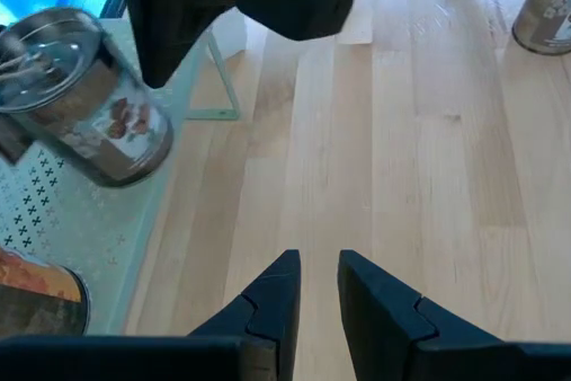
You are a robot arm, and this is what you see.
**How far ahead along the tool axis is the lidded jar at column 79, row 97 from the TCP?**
Approx. 11.0 centimetres

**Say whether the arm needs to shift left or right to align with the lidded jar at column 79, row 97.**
Left

